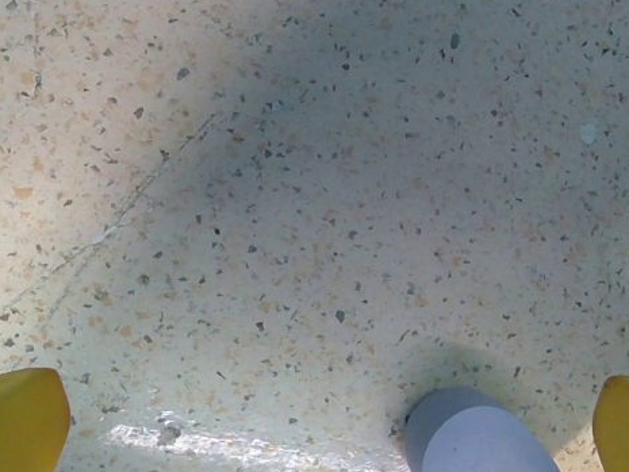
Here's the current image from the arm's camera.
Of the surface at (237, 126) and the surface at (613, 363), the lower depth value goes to the surface at (237, 126).
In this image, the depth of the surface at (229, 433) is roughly 7.2 inches.
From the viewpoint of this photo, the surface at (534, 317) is 7.9 inches away.
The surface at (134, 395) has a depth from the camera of 6.9 inches.
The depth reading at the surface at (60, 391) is 3.8 inches.
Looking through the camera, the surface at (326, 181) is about 7.1 inches away.
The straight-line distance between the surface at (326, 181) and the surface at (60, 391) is 4.3 inches.
